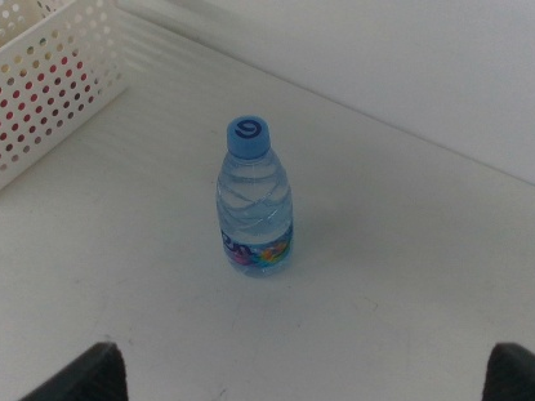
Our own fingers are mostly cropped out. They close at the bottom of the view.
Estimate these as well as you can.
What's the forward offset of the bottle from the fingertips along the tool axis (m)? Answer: 0.334 metres
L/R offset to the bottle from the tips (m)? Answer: Left by 0.021 metres
